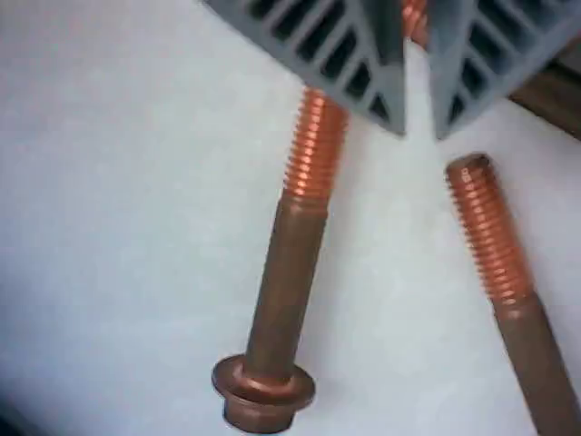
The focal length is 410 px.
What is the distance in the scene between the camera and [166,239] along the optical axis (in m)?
0.184

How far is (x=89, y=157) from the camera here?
7.36 inches

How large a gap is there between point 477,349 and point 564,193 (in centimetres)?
7.2

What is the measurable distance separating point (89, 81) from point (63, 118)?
0.069ft

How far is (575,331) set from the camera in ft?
0.536

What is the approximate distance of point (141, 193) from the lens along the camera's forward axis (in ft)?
0.603

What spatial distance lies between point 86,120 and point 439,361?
187 mm

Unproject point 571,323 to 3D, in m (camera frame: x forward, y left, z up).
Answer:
(0.164, -0.113, -0.042)

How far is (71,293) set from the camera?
193 mm

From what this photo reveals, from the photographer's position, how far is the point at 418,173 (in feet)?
0.570

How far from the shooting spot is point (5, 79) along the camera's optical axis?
19.2 cm

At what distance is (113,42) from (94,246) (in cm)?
9.6

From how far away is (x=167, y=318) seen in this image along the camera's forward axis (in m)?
0.186

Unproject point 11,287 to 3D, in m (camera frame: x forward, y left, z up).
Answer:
(0.196, 0.133, -0.033)

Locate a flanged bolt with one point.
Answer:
(286, 291)
